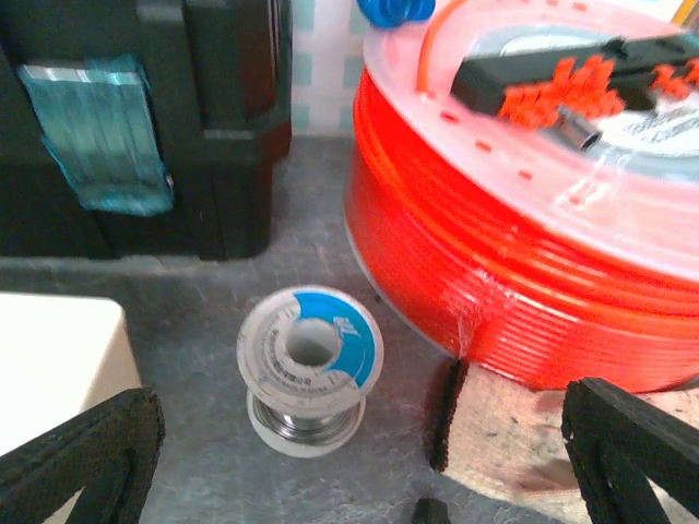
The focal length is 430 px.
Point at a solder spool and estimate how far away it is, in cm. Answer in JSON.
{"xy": [309, 341], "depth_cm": 19.1}
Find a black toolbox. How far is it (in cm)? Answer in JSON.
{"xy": [214, 57], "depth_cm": 17.4}
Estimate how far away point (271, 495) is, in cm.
20.3
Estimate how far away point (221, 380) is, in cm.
23.6
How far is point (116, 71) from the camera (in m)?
0.172
